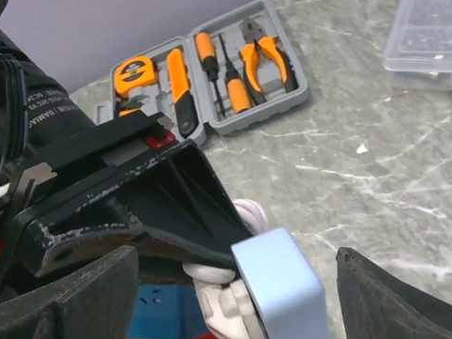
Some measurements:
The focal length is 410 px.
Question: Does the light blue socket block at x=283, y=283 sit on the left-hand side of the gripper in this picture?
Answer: No

